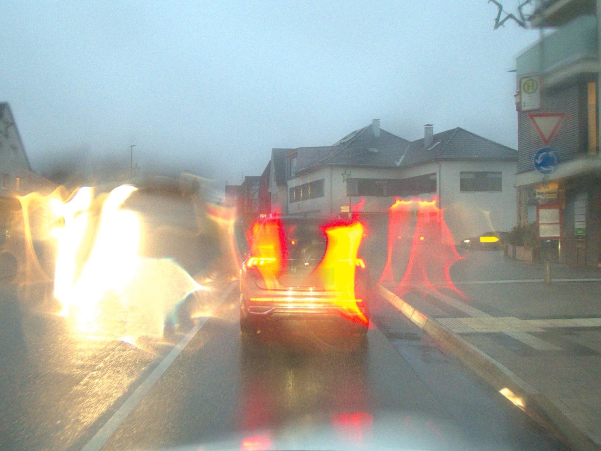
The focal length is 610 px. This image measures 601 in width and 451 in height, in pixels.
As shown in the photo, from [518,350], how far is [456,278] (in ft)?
28.6

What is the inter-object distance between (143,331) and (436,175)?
49.0m

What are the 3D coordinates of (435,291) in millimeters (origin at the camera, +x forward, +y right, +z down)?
(12367, 2753, 1279)

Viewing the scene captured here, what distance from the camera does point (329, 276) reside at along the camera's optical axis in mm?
7727

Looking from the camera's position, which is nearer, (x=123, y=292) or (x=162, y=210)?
(x=123, y=292)

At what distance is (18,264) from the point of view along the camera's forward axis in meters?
19.5

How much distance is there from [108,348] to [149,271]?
10995 millimetres

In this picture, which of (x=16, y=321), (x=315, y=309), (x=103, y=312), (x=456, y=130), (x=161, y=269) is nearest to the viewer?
(x=315, y=309)

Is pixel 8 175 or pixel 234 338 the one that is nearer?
pixel 234 338

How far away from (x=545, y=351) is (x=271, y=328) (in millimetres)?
3177

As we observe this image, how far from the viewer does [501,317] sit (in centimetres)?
891

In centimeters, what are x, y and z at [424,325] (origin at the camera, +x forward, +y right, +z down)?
(949, 193, 148)

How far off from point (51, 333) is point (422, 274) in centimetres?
1071

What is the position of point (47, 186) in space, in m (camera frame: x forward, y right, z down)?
(71.25, -29.87, -4.40)

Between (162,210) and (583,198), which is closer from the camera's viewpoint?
(162,210)

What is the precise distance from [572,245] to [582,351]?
16799 millimetres

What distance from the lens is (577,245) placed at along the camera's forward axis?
846 inches

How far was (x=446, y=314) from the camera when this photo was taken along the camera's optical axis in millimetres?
9102

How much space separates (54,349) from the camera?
23.7 feet

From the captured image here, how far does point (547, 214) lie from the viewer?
24.2 metres

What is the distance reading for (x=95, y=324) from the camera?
894cm

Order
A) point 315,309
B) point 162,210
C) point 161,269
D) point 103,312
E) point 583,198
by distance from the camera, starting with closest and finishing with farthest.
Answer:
point 315,309, point 103,312, point 162,210, point 161,269, point 583,198

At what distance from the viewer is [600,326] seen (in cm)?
814
